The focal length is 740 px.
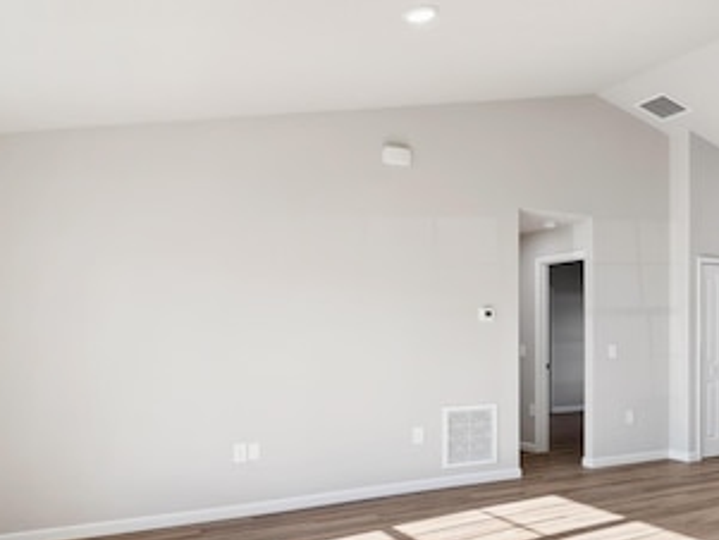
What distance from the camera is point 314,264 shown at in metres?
5.55

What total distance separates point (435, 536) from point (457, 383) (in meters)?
1.67

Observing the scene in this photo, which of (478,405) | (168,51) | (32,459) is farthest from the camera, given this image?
(478,405)

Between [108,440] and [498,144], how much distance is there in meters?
3.68

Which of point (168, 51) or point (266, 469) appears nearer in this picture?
point (168, 51)

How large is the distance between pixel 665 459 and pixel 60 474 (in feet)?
16.7

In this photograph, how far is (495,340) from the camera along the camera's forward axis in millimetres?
6049

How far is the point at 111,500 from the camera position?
16.3ft

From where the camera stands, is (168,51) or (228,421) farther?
(228,421)

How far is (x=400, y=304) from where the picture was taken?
5778 millimetres

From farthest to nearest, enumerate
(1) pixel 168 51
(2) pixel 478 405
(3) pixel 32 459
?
(2) pixel 478 405
(3) pixel 32 459
(1) pixel 168 51

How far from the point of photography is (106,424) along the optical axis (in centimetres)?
499

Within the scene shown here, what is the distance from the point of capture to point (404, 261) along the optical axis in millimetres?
5820

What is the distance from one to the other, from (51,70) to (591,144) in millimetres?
4427

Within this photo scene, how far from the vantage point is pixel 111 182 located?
5.13 meters

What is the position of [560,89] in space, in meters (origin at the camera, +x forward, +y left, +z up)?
(6.20, -1.70, 1.51)

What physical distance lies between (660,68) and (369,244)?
2.90 metres

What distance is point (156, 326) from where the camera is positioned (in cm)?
514

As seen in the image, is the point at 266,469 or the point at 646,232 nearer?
the point at 266,469

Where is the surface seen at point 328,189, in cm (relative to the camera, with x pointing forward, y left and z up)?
(564, 19, 56)

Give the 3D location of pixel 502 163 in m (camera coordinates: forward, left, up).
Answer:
(6.25, -1.22, 0.89)

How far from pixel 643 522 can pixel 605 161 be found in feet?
11.5

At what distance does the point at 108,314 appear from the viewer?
5057 mm
